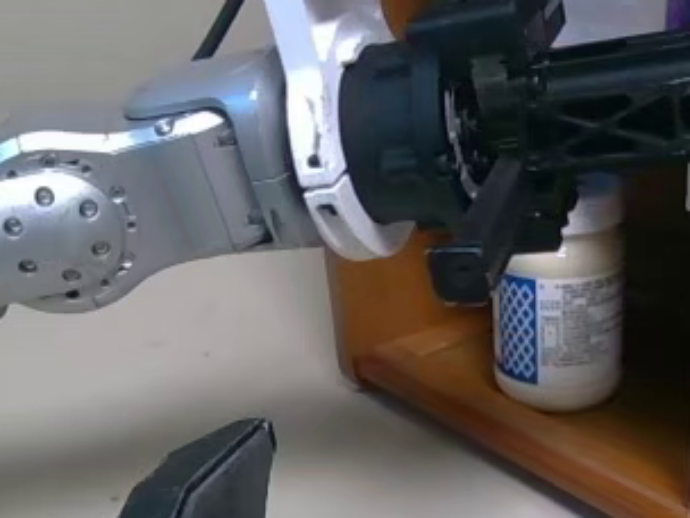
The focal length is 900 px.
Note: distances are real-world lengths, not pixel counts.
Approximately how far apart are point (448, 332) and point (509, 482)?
0.378ft

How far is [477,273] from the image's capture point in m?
0.184

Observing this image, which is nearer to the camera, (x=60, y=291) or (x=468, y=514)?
(x=60, y=291)

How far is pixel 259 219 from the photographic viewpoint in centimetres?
25.4

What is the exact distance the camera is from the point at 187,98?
0.245 m

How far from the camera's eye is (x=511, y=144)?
0.709 feet

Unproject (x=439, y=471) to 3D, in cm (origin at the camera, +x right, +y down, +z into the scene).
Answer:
(3.8, 8.6, 35.7)

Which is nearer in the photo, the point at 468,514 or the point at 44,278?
the point at 44,278

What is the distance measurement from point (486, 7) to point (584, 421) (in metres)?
0.188

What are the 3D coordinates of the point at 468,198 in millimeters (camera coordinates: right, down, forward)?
(31, -14, 222)

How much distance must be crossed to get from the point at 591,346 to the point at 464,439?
73mm

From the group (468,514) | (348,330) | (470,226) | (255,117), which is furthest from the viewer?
(348,330)

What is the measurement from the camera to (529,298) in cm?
34.1

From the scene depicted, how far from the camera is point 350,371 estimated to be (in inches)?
17.00

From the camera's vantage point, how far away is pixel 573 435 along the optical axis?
1.071 feet

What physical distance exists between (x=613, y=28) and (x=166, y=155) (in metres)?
0.160

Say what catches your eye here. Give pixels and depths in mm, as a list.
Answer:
- white bottle [561,312]: 338 mm

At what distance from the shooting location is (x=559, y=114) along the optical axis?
210 millimetres
